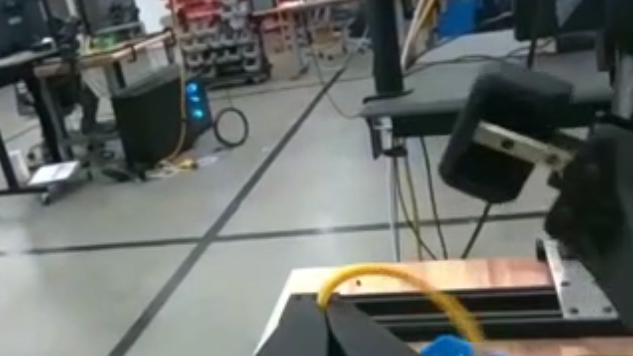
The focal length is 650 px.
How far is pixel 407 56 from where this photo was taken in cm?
125.2

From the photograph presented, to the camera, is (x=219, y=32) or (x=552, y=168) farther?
(x=219, y=32)

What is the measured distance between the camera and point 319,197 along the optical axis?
3459mm

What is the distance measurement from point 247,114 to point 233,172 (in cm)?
131.8

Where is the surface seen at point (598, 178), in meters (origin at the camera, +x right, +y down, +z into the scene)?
(0.113, 0.000, 0.270)

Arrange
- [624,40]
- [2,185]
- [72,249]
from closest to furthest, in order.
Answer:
[624,40] < [72,249] < [2,185]

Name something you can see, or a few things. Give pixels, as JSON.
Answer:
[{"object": "yellow rubber band", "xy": [365, 279]}]

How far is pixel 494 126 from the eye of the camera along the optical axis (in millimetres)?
290

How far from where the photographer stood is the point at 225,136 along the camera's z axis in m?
4.785

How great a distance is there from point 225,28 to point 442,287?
17.096 ft

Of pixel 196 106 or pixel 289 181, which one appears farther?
pixel 196 106

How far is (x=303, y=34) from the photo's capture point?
596.5 centimetres

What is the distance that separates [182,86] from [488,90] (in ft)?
14.528

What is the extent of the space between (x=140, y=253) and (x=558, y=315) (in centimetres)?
275.3

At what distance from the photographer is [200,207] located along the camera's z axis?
3615 mm

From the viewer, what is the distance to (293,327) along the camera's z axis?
0.307 feet

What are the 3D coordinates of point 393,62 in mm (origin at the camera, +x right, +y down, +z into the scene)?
(127, -195, 1119)

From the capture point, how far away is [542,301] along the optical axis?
69.4 centimetres
